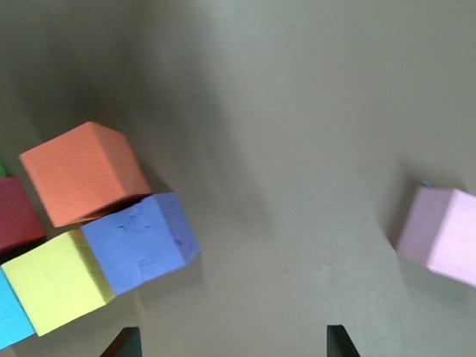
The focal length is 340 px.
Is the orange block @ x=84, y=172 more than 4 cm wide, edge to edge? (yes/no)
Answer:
yes
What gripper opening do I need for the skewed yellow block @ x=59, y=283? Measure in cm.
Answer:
approx. 6.1 cm
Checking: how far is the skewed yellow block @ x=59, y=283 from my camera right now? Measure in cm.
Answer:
approx. 24.9 cm
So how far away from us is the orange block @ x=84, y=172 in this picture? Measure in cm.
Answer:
approx. 24.2 cm
